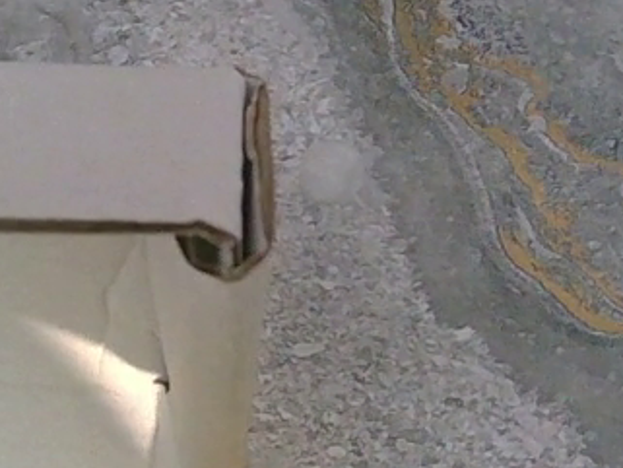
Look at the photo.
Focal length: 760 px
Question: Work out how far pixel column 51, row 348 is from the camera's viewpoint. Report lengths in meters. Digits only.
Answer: 0.13

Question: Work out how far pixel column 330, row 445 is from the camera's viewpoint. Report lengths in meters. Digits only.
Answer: 0.15

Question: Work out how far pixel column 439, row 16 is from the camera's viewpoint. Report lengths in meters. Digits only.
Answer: 0.15

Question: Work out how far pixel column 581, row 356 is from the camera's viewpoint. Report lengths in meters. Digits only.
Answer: 0.15

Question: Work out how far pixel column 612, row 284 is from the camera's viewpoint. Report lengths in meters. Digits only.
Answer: 0.15

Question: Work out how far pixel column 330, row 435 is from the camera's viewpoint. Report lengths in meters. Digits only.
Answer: 0.15

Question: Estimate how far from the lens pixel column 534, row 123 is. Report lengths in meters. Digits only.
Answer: 0.15

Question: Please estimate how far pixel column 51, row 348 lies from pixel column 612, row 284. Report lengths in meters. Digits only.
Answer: 0.10

